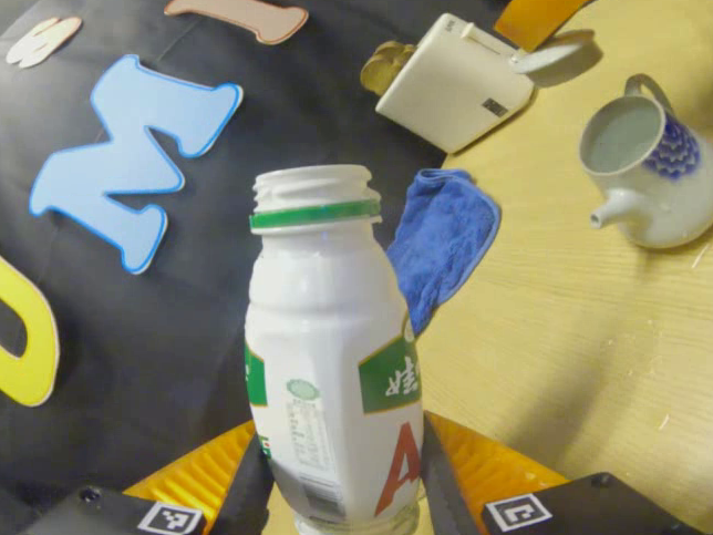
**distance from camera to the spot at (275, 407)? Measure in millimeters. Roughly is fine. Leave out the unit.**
94

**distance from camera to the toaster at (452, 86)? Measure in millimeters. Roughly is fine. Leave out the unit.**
400

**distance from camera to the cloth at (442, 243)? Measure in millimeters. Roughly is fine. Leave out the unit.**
393

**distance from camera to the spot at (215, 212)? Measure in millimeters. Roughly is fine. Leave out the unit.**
518

